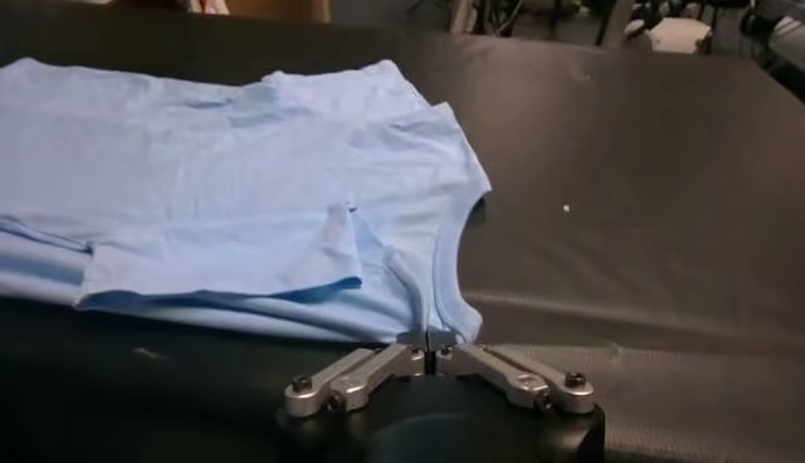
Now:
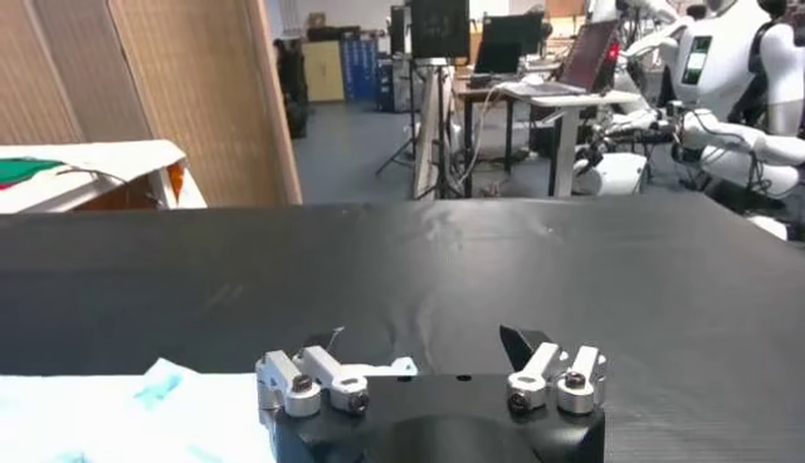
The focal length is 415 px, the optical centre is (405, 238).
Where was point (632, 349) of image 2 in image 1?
[636, 184]
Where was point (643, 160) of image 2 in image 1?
[706, 29]
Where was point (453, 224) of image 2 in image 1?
[493, 61]
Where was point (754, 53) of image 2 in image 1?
out of view
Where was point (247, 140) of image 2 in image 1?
out of view
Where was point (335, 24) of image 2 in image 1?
out of view
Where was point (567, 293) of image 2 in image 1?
[591, 135]
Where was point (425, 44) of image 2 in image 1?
out of view
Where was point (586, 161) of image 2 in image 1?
[642, 22]
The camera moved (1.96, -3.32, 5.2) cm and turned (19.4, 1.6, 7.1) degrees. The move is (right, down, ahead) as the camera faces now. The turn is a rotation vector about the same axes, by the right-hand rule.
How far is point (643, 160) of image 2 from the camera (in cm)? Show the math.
Same point in image 1: (706, 29)
Lens distortion: small
With the camera's turn undone = (706, 29) rotated by (-19.4, -1.6, -7.1) degrees = (641, 157)
Disparity in y = 157 - 160 = -3 px, too small to triangulate
Estimated depth ≈ 251.5 cm
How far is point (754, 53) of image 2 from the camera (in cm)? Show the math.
Same point in image 1: out of view, so can't triangulate
Estimated depth ≈ 136.7 cm
